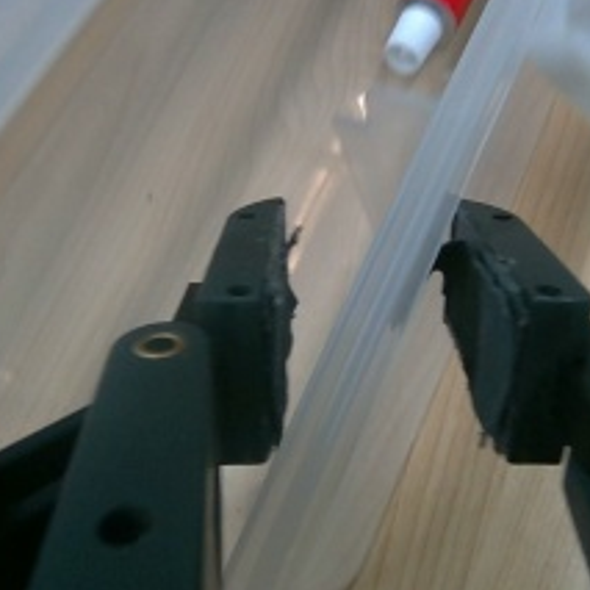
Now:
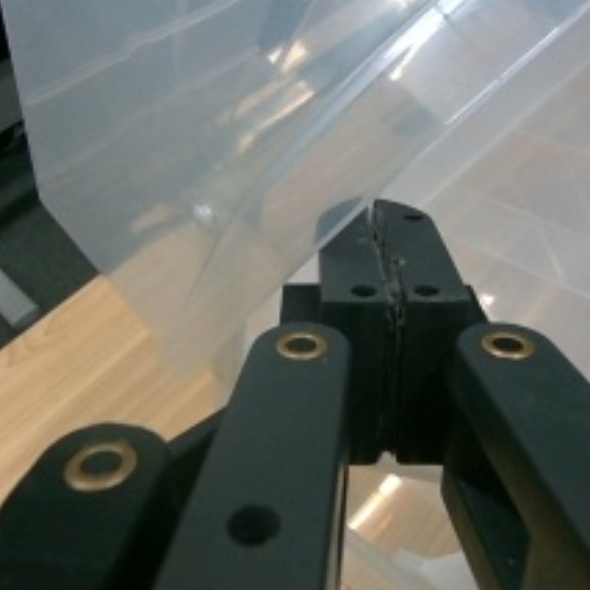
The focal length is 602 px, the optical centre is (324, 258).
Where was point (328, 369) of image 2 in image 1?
on the gripper
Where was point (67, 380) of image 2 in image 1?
out of view
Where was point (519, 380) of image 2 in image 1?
on the gripper
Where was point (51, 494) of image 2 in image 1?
on the gripper
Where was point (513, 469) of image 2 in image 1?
on the gripper
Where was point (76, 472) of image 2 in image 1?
on the gripper
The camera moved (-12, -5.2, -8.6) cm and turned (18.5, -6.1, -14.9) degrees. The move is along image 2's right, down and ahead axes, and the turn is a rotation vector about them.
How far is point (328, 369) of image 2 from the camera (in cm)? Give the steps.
In image 1: it moves with the camera, so can't triangulate
Depth by eye ≈ 7.3 cm
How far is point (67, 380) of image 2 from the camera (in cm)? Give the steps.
In image 1: out of view, so can't triangulate
Depth by eye ≈ 36.8 cm
